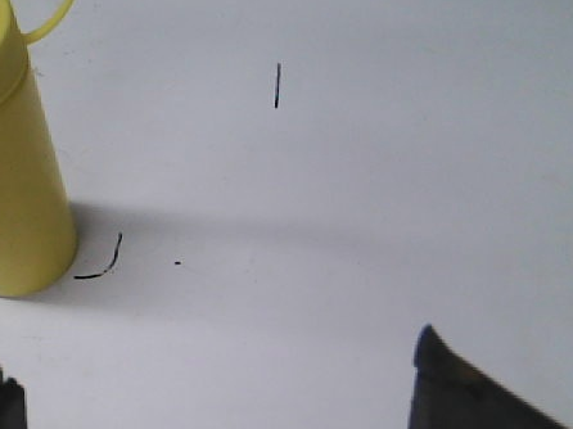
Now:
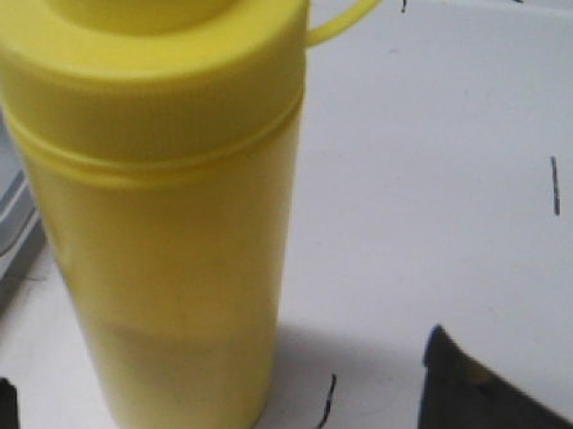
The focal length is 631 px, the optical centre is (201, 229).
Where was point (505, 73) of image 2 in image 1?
out of view
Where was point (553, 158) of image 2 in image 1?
[279, 64]
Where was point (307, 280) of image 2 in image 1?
[102, 170]
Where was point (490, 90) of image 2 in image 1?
[240, 8]
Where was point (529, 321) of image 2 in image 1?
[249, 182]
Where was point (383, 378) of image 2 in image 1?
[152, 230]
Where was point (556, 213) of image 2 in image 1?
[276, 106]
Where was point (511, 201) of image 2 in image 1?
[247, 98]
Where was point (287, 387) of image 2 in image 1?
[88, 244]
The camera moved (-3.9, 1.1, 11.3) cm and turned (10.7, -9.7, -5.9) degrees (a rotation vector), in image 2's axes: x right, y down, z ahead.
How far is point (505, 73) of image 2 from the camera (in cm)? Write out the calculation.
In image 1: out of view, so can't triangulate
Estimated depth ≈ 35.2 cm
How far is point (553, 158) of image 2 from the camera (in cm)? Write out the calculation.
In image 1: (279, 64)
Lens distortion: small
With the camera's turn undone = (279, 64) rotated by (-10.7, 9.7, 5.9) degrees = (398, 196)
Parallax in x = 398 − 553 = -155 px
Pixels from centre = 398 − 201 = 197 px
Depth = (focal length × move right − pixels from centre × move ahead) / parallax = (631 × (-3.9) − 197 × 11.3) / (-155) = (-2460.9 − 2226.1) / (-155) = -4687 / (-155) = 30.2 cm
